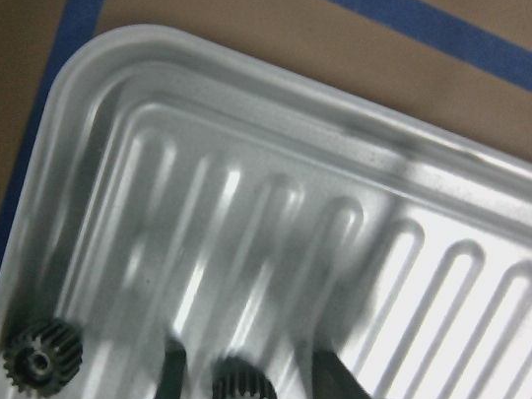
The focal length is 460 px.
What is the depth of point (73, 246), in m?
0.141
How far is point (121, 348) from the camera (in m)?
0.148
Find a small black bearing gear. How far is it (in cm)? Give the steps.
Pixel: (42, 357)
Edges: (26, 329), (63, 386)
Apparent span = √((63 − 26)² + (386 − 329)²) = 68 px
Real span ≈ 2.0 cm
Distance from the camera = focal length × real span ÷ apparent span = 460 × 2.0 ÷ 68 = 13.5 cm
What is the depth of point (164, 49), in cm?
12.2
